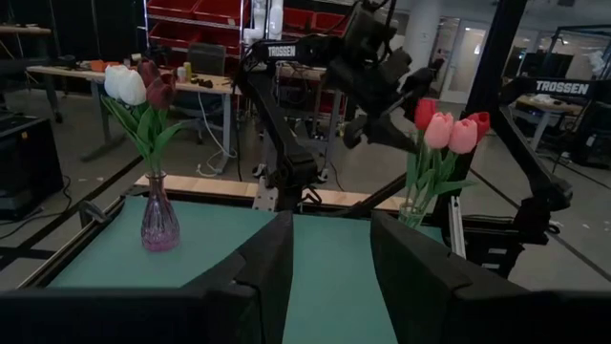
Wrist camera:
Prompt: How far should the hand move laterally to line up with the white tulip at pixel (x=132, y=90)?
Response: Left by 251 mm.

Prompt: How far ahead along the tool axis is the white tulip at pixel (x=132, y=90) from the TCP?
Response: 336 mm.

